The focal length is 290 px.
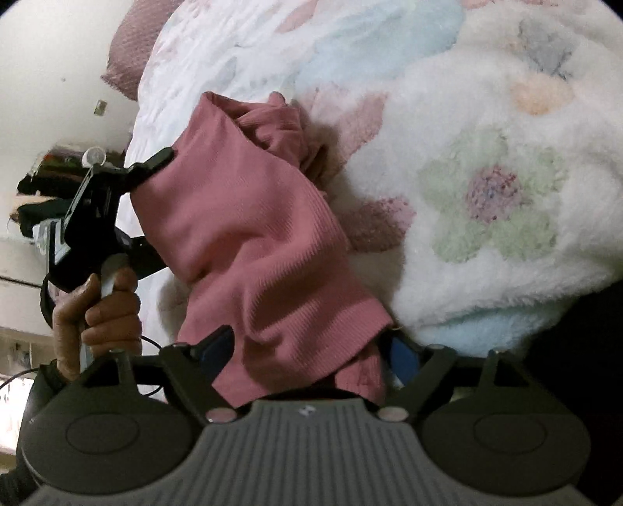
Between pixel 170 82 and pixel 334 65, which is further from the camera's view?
pixel 170 82

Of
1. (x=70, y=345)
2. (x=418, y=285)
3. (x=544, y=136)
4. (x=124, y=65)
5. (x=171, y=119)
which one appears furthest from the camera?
(x=124, y=65)

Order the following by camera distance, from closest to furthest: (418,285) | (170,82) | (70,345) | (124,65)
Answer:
1. (418,285)
2. (70,345)
3. (170,82)
4. (124,65)

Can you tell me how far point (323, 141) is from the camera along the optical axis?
0.633 feet

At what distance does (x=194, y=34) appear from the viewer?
94.0 centimetres

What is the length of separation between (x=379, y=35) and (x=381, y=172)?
0.467ft

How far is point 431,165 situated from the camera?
0.415 ft

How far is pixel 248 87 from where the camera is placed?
0.329 metres

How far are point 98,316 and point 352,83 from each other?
28.3 cm

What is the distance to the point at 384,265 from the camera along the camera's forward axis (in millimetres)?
143

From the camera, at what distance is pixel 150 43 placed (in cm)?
139.5

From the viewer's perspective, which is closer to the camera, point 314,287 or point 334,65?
point 314,287

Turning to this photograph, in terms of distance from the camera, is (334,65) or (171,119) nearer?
(334,65)

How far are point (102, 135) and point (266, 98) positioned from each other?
10.221 feet

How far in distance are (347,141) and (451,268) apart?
0.110m

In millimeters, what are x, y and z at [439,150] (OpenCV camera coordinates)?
(62, -53, 123)

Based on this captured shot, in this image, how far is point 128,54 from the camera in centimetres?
146.2

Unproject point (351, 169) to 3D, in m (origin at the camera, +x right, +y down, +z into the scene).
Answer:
(0.025, -0.057, 0.171)

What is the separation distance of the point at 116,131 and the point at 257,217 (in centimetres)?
321.9

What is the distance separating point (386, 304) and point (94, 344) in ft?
0.790

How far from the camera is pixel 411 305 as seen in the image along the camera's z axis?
0.124 m

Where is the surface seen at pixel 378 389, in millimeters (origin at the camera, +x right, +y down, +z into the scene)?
(28, 53, 109)

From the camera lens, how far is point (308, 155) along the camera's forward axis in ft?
0.626
